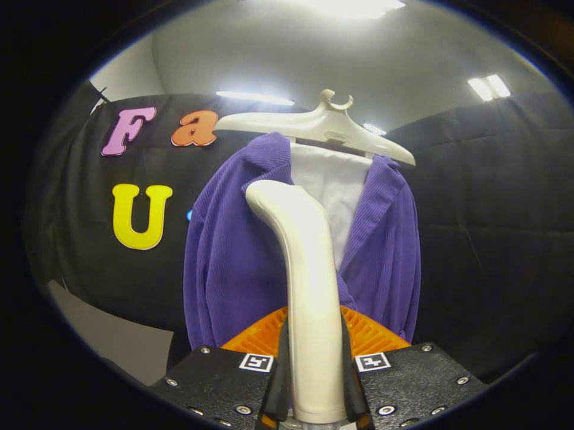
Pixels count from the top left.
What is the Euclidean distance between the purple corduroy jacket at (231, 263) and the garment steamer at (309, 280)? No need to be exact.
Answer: About 14 cm.
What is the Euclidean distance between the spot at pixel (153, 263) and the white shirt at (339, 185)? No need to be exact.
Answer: About 78 cm.
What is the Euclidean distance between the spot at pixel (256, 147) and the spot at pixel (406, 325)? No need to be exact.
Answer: About 44 cm.
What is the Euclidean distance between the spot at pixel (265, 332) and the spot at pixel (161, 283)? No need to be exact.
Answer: About 80 cm.
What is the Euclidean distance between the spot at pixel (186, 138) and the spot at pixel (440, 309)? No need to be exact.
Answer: About 133 cm.
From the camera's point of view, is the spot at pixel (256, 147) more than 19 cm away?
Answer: Yes
